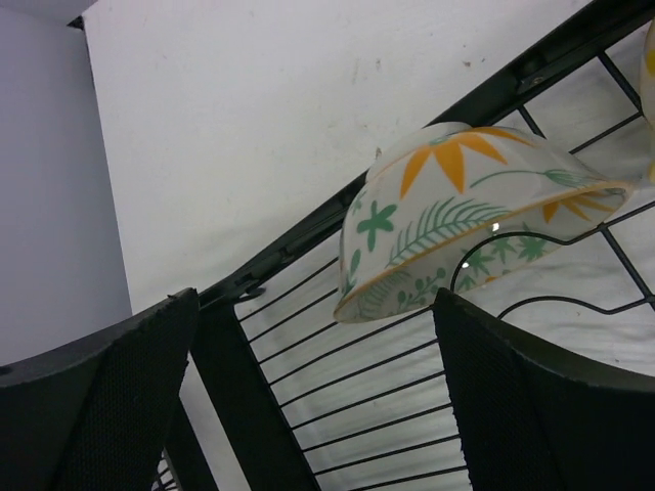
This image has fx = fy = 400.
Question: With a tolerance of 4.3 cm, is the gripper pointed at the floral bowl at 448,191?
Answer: No.

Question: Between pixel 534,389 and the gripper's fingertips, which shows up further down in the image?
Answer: Pixel 534,389.

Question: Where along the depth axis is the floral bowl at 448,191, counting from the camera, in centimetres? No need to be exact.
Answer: Approximately 12 cm.

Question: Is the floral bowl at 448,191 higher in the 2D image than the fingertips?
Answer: Yes.

